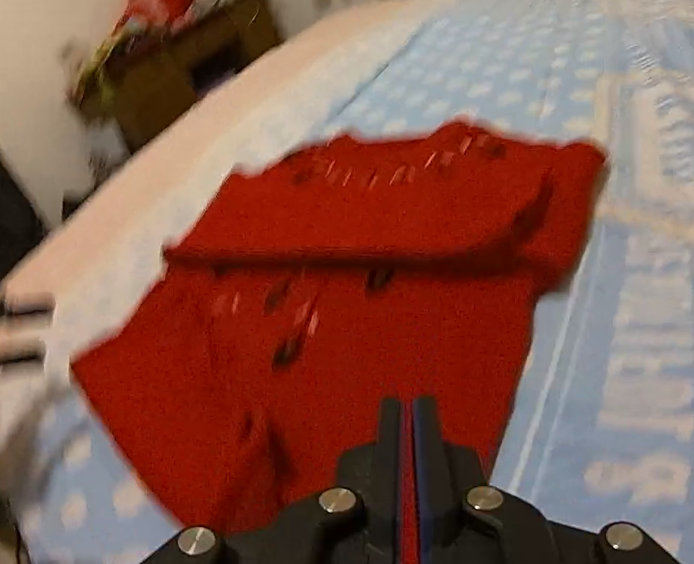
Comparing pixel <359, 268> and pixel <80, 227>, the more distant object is pixel <80, 227>.
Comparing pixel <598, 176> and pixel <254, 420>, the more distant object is pixel <598, 176>.
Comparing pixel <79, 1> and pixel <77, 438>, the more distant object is pixel <79, 1>.
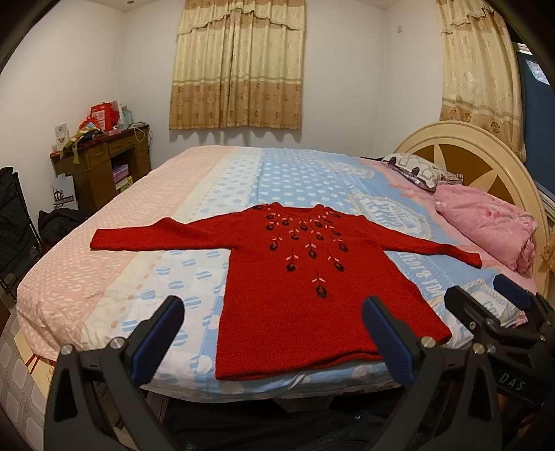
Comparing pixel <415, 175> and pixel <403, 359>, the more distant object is pixel <415, 175>.
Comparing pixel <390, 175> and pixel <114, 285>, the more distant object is pixel <390, 175>.
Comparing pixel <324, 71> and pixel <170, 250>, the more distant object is pixel <324, 71>.
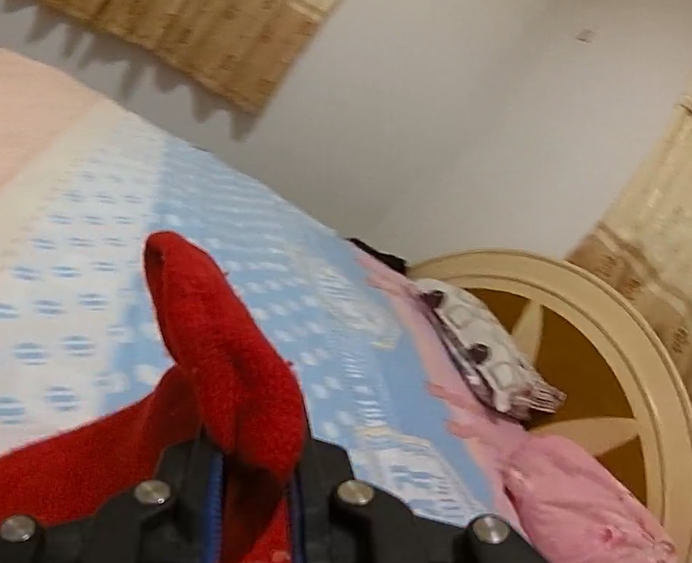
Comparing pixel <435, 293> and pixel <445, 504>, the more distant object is pixel <435, 293>.
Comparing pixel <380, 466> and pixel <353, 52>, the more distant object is pixel <353, 52>.
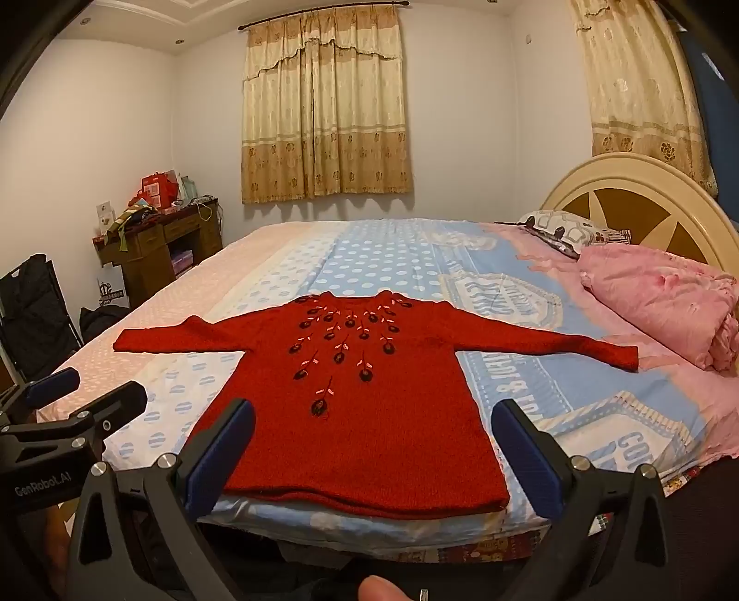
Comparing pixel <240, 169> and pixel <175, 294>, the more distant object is pixel <240, 169>.
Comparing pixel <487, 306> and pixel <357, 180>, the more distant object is pixel <357, 180>.
